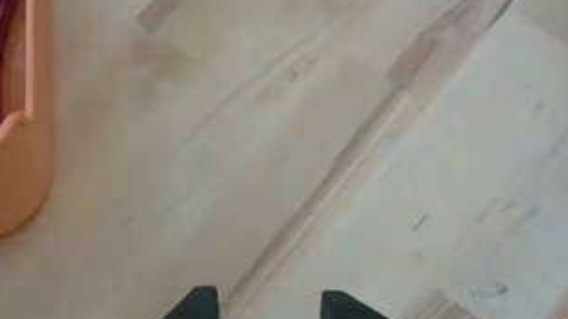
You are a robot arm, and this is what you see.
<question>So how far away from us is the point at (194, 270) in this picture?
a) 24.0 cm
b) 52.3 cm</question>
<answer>a) 24.0 cm</answer>
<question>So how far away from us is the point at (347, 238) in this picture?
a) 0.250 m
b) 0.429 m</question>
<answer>a) 0.250 m</answer>
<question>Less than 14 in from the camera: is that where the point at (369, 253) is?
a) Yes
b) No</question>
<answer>a) Yes</answer>
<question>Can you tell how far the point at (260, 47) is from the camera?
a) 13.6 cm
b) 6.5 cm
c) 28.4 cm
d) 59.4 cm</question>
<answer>c) 28.4 cm</answer>
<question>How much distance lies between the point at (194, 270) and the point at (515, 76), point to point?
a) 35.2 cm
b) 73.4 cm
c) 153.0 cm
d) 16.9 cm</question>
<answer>d) 16.9 cm</answer>
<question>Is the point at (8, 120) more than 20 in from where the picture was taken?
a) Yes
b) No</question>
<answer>b) No</answer>
